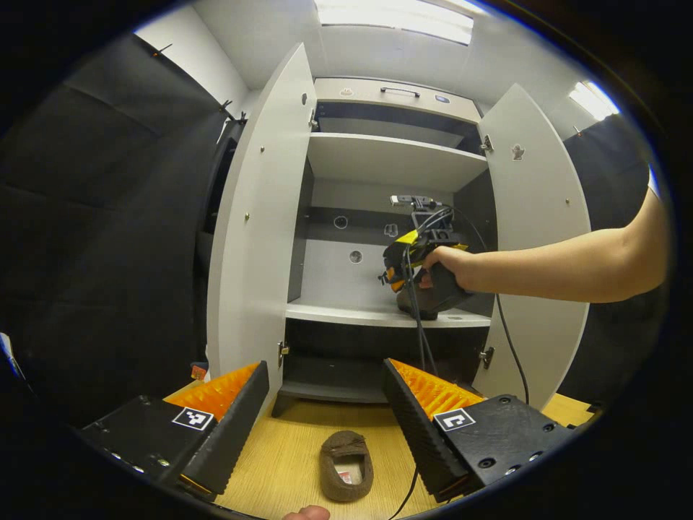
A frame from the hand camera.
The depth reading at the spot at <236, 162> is 19 cm.
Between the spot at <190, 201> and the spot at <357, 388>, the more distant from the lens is the spot at <190, 201>.
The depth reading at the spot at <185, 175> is 70 cm.
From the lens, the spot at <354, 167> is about 62 cm away.
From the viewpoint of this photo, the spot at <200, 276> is 79 cm away.
